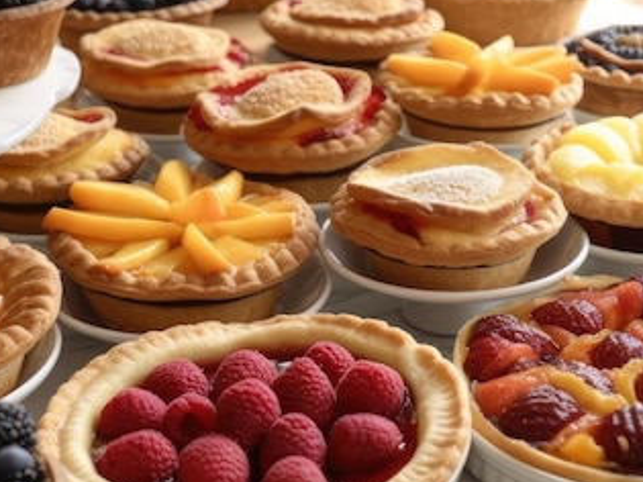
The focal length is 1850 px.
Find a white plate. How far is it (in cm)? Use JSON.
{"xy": [288, 303], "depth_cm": 67.6}
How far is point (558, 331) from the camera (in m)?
0.625
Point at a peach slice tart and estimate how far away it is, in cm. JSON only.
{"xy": [180, 246], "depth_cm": 65.6}
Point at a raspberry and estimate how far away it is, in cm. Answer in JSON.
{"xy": [139, 462], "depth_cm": 54.2}
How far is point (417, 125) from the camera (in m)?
0.785
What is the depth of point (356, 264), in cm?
67.9
